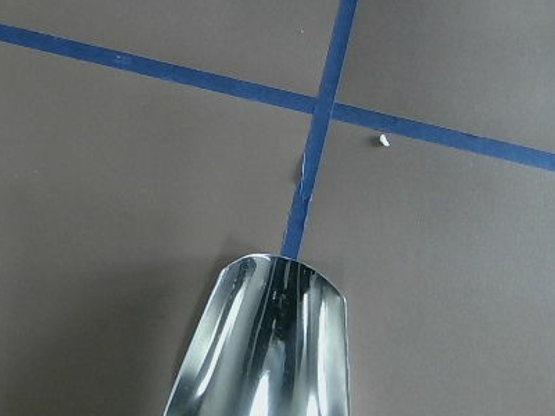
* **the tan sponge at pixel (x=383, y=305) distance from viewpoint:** tan sponge not visible
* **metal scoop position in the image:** (x=258, y=391)
